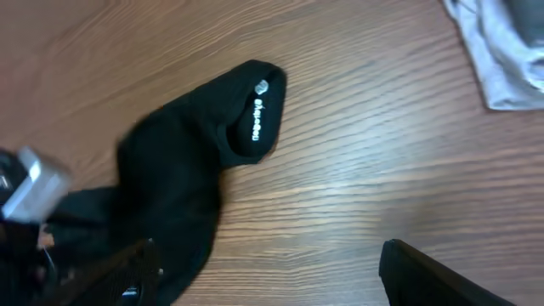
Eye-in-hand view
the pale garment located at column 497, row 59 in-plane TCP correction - 18.8 centimetres right, then 4.6 centimetres up
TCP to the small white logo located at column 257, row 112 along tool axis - 25.6 centimetres
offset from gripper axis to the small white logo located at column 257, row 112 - 1.7 centimetres left, then 2.6 centimetres down
